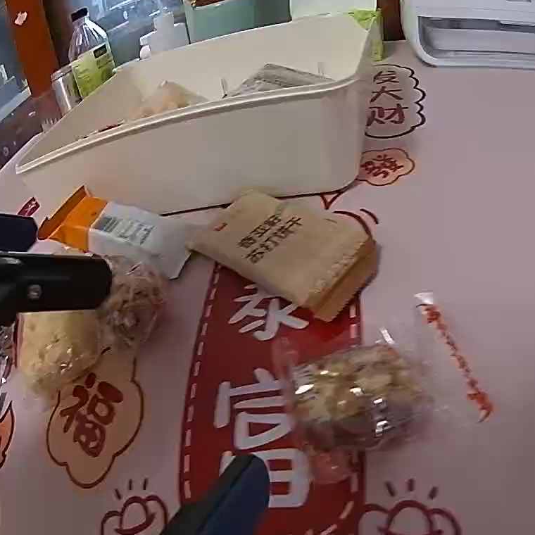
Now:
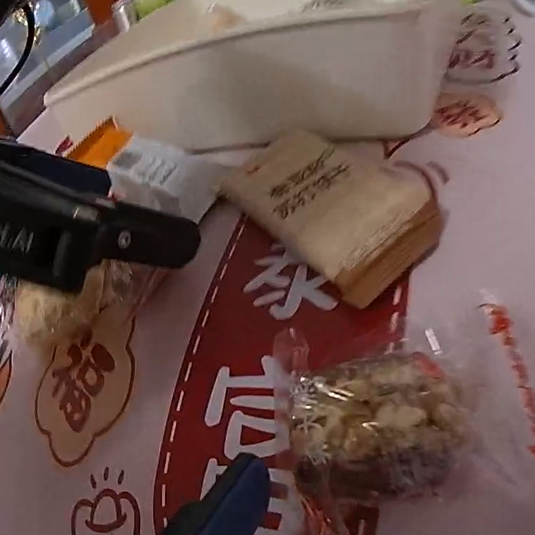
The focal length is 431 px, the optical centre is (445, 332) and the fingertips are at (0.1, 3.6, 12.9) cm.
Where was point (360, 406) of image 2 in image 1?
[344, 380]
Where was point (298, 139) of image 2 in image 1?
[255, 200]
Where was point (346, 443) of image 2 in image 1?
[339, 404]
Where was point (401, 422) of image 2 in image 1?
[376, 385]
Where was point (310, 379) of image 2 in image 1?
[304, 367]
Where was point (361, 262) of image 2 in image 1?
[324, 289]
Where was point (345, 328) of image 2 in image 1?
[317, 338]
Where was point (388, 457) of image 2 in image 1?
[369, 413]
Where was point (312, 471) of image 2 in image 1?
[317, 432]
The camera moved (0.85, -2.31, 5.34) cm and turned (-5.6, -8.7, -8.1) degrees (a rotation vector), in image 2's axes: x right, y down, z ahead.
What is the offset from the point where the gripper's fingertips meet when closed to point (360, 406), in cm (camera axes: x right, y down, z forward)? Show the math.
Same point in image 1: (344, 380)
Lens distortion: small
Corrected for the turn = (344, 380) rotated by (5.6, 8.7, 8.1) degrees = (409, 327)
Parallax in y = 327 − 406 = -79 px
Pixels from centre = 327 − 332 = -5 px
Depth = (focal length × move down − pixels from centre × move ahead) / parallax = (431 × (-2.31) − (-5) × 5.34) / (-79) = (-995.61 − (-26.7)) / (-79) = -968.91 / (-79) = 12.3 cm
Right of the camera = (x − centre x) × depth / focal length = (360 − 445) × 12.3 / 431 = -2.4 cm
Down from the camera = (y − centre y) × depth / focal length = (406 − 332) × 12.3 / 431 = 2.1 cm
Offset = (right, down, depth) − fingertips = (-2.4, 2.1, 12.3) − (0.1, 3.6, 12.9) = (-2.5, -1.5, -0.6) cm
Between the fingers? maybe
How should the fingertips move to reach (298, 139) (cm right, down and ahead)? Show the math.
Same point in image 1: (255, 200)
Lens distortion: too large to triangulate
Estimated depth ≈ 21.4 cm
Right of the camera ≈ -8.2 cm
Down from the camera ≈ -10.8 cm
Offset = (right, down, depth) − fingertips = (-8.2, -10.8, 21.4) − (0.1, 3.6, 12.9) = (-8.3, -14.4, 8.5) cm
Between the fingers? no
